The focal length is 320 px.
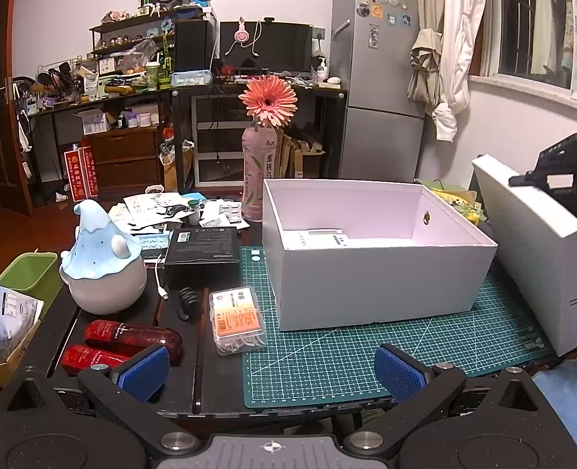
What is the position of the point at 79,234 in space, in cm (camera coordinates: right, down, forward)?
(-24.4, -0.7, 31.8)

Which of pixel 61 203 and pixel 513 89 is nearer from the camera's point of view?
pixel 513 89

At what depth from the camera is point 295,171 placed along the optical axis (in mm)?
1872

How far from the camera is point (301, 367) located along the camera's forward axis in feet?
1.022

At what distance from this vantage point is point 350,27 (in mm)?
1505

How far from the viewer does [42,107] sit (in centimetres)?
159.1

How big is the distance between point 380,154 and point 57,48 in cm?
240.6

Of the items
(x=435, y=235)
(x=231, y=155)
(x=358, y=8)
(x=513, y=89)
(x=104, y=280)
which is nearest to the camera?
(x=104, y=280)

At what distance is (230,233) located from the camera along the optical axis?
468 millimetres

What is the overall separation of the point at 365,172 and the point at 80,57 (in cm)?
214.0

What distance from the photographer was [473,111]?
1.360 meters

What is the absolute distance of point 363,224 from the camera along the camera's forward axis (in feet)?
1.793

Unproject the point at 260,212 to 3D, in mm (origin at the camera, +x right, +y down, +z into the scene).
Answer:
(-51, -42, 592)

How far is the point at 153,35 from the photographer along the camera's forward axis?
5.457 feet

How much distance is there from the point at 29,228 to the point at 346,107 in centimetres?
208.5

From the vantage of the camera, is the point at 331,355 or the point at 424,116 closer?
the point at 331,355

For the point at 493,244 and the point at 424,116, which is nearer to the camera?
the point at 493,244

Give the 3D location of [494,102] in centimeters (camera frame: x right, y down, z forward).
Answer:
(97.2, -65.2, 119.1)

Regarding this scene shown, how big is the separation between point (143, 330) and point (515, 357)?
0.460 metres

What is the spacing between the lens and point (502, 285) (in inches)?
18.40

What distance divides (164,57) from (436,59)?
1.517 m

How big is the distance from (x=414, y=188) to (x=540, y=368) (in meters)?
0.362

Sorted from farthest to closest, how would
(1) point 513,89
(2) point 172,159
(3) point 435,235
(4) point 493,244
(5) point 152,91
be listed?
(2) point 172,159 > (5) point 152,91 > (1) point 513,89 > (3) point 435,235 > (4) point 493,244
